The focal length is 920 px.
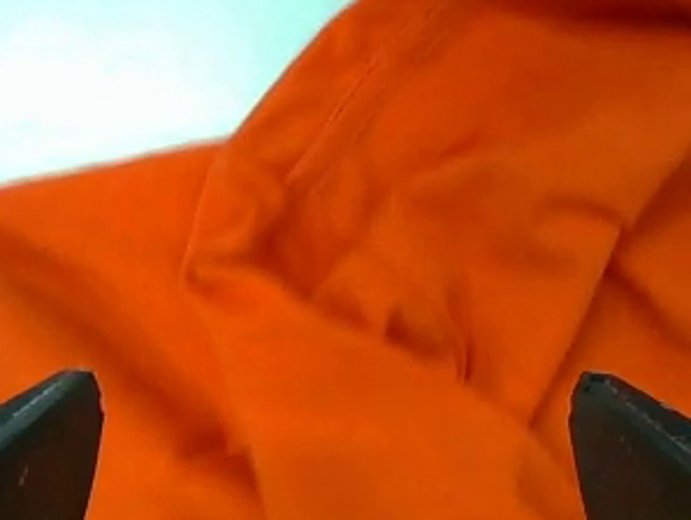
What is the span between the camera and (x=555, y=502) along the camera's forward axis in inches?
8.83

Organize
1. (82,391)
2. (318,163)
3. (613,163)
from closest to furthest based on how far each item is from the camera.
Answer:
(82,391) → (613,163) → (318,163)

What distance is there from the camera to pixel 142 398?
23.5 centimetres

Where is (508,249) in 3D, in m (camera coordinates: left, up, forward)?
(-0.039, 0.002, 0.222)

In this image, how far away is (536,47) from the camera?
23.6cm

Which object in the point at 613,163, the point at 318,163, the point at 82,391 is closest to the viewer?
the point at 82,391

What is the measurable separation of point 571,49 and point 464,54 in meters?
0.03

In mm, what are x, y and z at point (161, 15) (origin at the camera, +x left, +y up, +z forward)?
(51, 68, 253)

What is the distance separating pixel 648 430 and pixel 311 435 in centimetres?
11.5

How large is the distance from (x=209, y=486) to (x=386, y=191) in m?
0.09

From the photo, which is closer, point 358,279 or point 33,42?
point 358,279

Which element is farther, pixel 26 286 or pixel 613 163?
pixel 26 286

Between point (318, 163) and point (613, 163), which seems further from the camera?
point (318, 163)

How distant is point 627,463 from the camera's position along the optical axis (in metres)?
0.12

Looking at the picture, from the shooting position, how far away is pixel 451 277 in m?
0.23

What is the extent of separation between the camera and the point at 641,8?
22.6cm

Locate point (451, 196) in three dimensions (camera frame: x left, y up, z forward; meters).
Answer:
(-0.026, 0.015, 0.224)

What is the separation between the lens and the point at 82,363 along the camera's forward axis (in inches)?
9.17

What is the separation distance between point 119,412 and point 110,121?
8.0 cm

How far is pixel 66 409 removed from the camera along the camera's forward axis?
0.13m

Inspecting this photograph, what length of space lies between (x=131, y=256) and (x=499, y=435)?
105mm

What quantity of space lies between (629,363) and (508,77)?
0.08 m

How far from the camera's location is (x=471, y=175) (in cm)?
22.1
